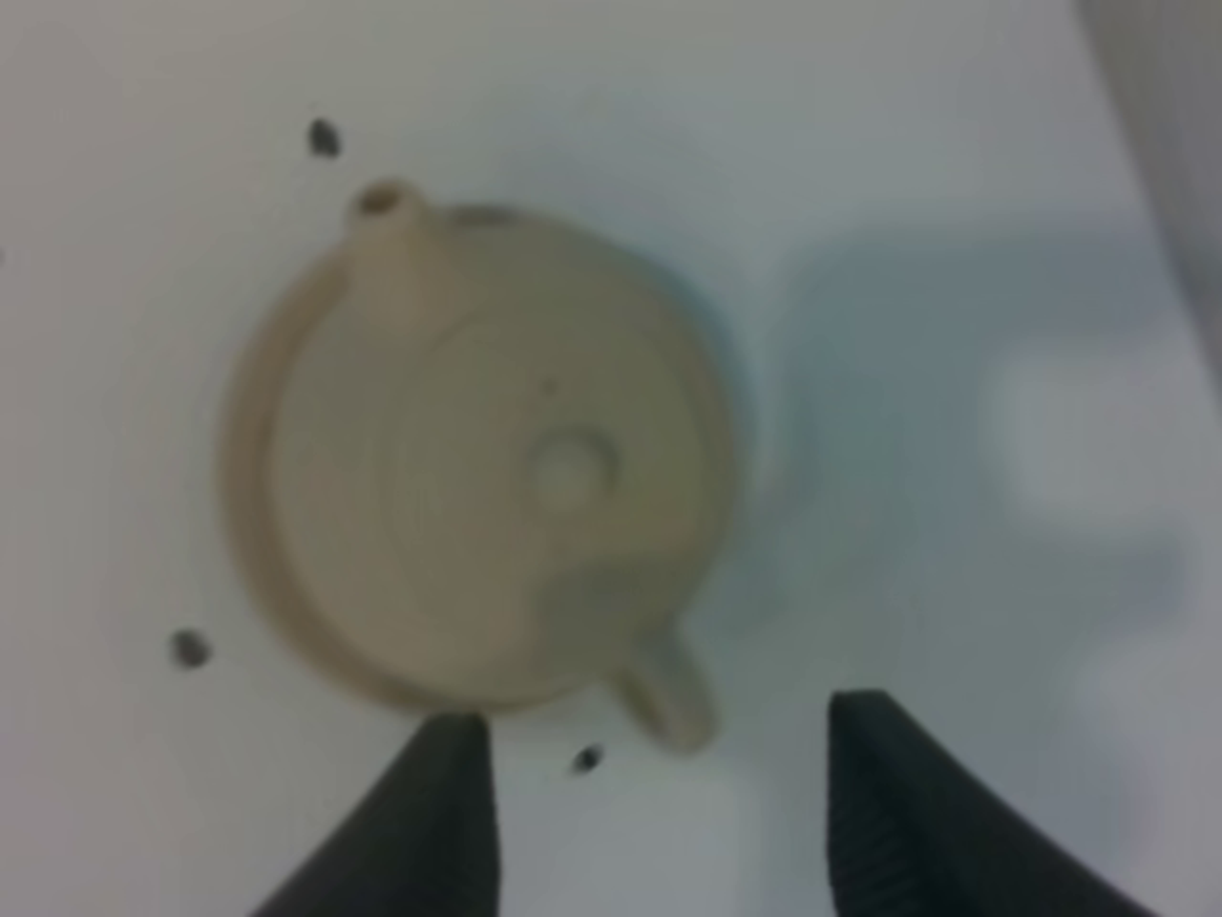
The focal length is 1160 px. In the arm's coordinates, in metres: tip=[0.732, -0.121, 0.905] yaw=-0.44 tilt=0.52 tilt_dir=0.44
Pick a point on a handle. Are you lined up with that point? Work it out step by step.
Handle: at (663, 686)
Spot straight below the gripper: (377, 590)
Offset right in the picture ≈ 0.068 m
Offset up in the picture ≈ -0.024 m
Picture right, in the arm's axes = (cos(yaw), sin(yaw)) = (cos(-0.44), sin(-0.44)) = (0.905, -0.426)
Picture up, in the arm's axes = (-sin(yaw), cos(yaw)) = (0.426, 0.905)
Move = offset right × picture right + offset up × picture up = 0.068 × (0.905, -0.426) + (-0.024) × (0.426, 0.905) = (0.051, -0.051) m
Target = tip + move = (0.732, -0.121) + (0.051, -0.051) = (0.783, -0.172) m
Distance to move = √(0.051² + (-0.051)²) = 0.072 m
Lined up (within 0.02 m)? 0.072 ≥ 0.02, so no
